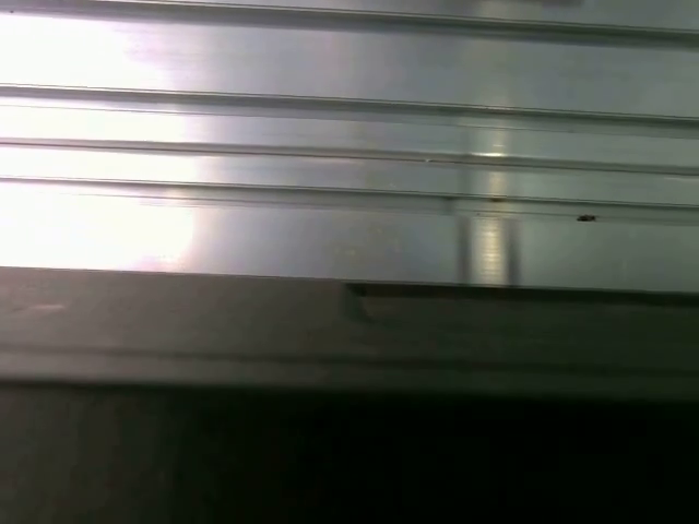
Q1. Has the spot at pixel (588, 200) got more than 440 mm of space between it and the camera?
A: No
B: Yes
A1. A

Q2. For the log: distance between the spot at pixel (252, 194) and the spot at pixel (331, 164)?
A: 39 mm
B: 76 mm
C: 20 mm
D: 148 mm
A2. A

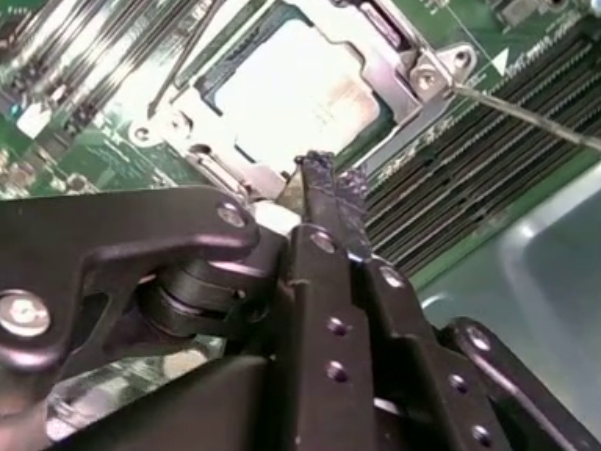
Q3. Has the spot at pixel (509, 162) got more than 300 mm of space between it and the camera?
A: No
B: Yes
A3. A

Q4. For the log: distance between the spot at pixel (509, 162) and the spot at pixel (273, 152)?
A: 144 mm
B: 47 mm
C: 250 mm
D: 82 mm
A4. D

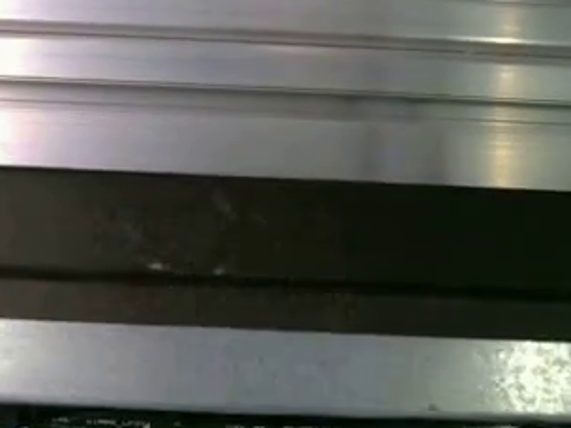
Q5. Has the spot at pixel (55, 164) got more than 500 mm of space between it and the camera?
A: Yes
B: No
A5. B

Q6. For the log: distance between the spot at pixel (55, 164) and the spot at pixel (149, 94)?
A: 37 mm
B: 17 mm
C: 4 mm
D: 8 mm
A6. A

